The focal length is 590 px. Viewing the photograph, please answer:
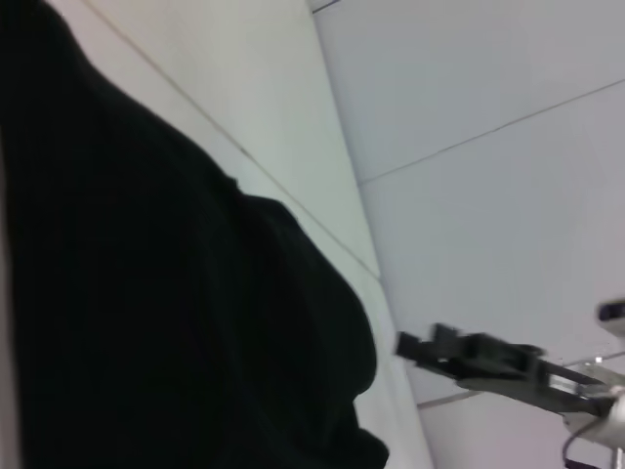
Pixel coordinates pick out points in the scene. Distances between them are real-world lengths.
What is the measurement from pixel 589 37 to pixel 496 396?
58.2cm

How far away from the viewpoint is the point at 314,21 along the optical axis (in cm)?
118.0

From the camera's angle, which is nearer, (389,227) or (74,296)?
(74,296)

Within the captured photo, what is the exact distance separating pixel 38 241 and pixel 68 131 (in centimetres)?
7.1

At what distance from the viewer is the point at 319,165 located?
82.0 cm

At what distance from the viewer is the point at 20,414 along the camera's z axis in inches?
8.49

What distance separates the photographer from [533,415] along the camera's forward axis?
33.09 inches

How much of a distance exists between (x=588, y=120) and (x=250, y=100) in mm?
581

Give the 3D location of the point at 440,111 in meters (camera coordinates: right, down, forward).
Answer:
(0.232, -0.218, 1.026)

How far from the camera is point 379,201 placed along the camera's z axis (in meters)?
1.03

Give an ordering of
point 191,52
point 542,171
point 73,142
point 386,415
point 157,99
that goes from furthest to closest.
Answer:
point 542,171, point 386,415, point 191,52, point 157,99, point 73,142

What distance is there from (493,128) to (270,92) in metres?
0.45

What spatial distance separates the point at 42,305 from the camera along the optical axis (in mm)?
245

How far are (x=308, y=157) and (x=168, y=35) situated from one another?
0.33m

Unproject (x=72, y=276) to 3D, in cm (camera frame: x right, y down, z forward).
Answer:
(-10.4, 1.7, 26.8)

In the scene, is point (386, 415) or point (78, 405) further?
point (386, 415)

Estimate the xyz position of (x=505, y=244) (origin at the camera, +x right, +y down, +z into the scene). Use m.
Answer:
(0.306, 0.009, 0.920)

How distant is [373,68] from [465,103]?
19.2 centimetres

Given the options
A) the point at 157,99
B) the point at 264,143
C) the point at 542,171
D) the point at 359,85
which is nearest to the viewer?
the point at 157,99

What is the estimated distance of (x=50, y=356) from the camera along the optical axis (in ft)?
0.78

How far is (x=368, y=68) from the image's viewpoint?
111.0 cm

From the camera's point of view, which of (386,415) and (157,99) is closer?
(157,99)

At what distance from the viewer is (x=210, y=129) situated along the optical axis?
48.5cm
